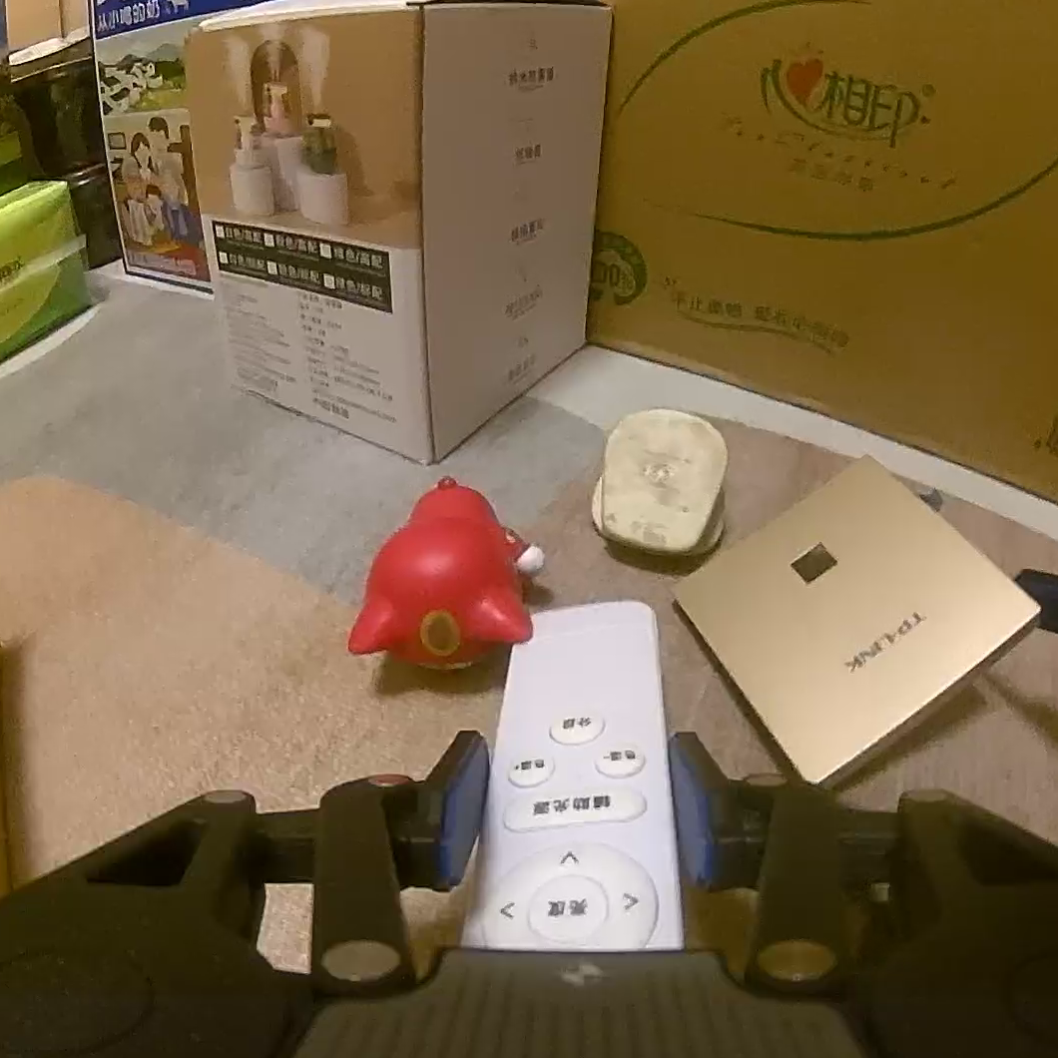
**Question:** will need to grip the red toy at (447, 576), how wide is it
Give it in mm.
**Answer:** Approximately 45 mm

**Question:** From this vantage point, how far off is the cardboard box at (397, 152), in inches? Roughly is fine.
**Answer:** Approximately 8 in

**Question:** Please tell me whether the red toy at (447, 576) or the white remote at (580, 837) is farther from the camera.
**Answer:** The red toy

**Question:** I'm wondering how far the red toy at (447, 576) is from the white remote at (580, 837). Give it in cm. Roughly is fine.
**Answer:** Approximately 10 cm

